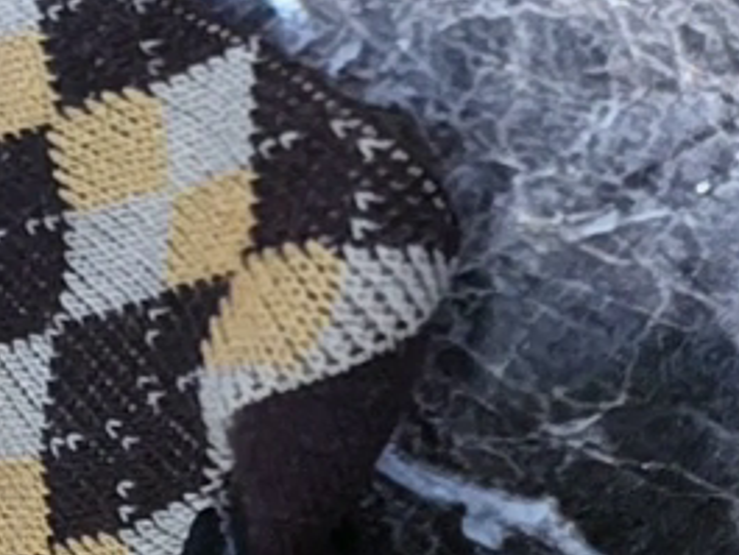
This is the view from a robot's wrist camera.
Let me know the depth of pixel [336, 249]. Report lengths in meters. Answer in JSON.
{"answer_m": 0.082}
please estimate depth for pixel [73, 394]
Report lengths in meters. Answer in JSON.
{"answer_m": 0.100}
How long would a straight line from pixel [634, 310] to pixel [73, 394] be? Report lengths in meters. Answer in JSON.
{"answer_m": 0.059}
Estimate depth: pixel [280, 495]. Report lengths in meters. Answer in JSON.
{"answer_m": 0.080}
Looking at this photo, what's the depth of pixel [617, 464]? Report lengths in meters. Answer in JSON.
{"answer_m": 0.089}
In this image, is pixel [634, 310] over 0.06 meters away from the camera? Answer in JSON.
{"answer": true}
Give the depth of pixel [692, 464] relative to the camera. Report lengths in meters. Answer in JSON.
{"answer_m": 0.087}
